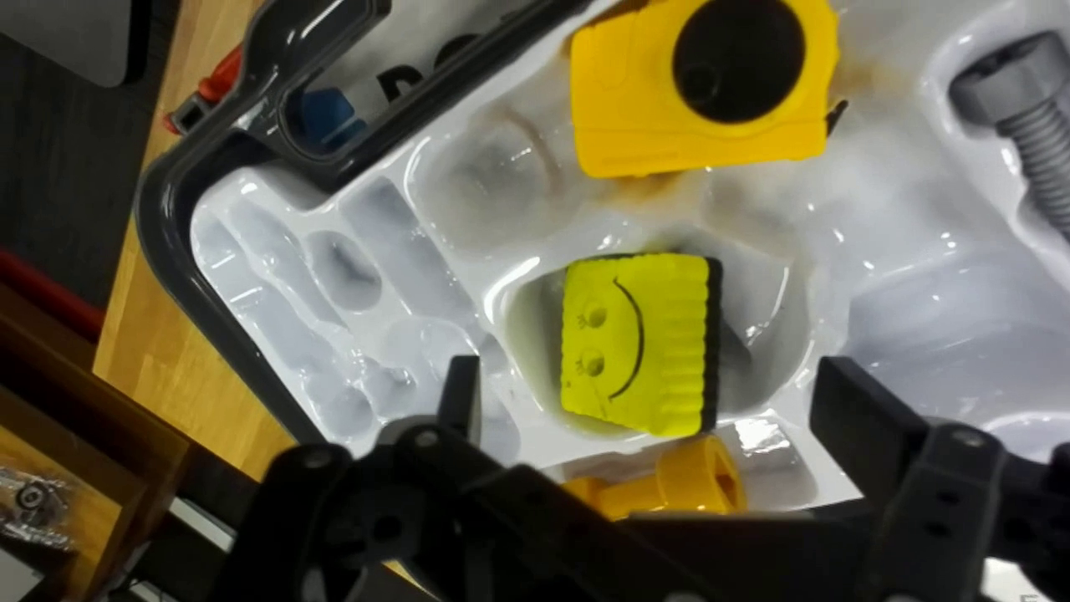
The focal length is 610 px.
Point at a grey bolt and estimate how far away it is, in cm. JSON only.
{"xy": [1028, 109], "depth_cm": 13.1}
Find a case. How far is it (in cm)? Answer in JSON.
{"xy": [501, 192], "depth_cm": 18.0}
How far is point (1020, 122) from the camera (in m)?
0.13
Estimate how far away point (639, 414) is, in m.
0.17
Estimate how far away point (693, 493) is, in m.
0.20
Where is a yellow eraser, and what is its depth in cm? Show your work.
Location: (639, 343)
Edge pixels: (636, 430), (644, 254)
Apparent size = sqrt((644 - 636)**2 + (430 - 254)**2) = 176 px
Real size ~ 4.8 cm
Distance from the camera = focal length * real size / apparent size = 610 * 4.8 / 176 = 16.6 cm
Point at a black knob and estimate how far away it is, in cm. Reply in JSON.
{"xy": [710, 93], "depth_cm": 14.3}
